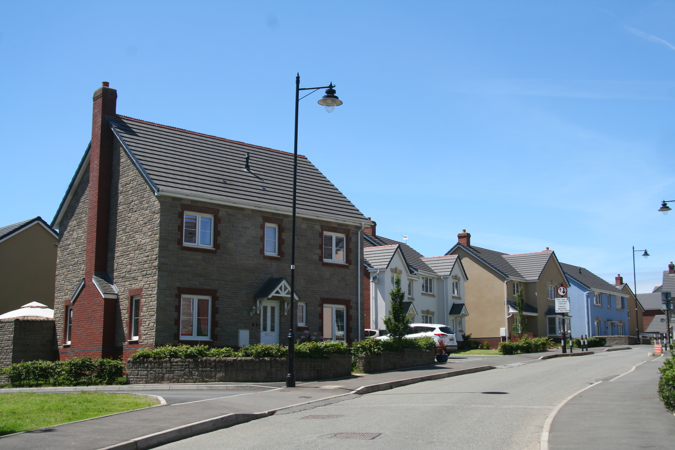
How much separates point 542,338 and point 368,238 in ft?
46.7

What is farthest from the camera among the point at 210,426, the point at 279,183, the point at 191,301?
the point at 279,183

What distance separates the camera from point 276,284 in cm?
2714

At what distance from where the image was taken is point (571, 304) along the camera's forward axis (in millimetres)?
67688

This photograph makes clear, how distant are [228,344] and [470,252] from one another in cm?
3442

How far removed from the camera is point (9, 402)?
603 inches

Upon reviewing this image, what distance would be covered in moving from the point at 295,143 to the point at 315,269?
9.65m

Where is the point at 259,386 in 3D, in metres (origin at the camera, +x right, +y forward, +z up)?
(-2.38, 19.80, -4.94)

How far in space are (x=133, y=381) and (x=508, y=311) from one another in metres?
37.8

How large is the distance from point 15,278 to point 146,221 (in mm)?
16605

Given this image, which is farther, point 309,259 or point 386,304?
point 386,304

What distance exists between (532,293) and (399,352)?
35.8 m

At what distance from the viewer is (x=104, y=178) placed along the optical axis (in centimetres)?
2838

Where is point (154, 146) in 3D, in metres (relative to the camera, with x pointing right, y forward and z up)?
(-7.97, 28.25, 3.43)

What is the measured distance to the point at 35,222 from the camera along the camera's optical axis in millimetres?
39375

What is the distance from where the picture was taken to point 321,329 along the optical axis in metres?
28.9

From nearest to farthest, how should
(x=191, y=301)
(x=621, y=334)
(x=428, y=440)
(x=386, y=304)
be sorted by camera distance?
(x=428, y=440) < (x=191, y=301) < (x=386, y=304) < (x=621, y=334)

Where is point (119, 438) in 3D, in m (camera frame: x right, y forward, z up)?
(-3.69, 10.96, -3.61)

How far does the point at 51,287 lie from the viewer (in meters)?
39.2

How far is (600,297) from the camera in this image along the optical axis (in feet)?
232

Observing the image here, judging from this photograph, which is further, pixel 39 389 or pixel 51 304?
pixel 51 304

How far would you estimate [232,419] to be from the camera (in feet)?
44.4

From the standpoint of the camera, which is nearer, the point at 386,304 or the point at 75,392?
the point at 75,392
